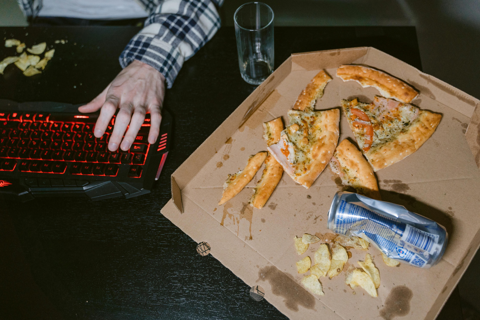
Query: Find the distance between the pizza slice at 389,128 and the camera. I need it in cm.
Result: 56.0 cm
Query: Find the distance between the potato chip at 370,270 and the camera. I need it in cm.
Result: 46.5 cm
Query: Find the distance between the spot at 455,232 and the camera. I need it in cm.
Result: 48.0 cm
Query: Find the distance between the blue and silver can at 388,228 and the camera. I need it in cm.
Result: 43.3 cm
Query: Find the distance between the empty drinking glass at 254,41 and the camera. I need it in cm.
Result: 58.2 cm
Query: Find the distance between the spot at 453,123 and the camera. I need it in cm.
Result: 54.8 cm
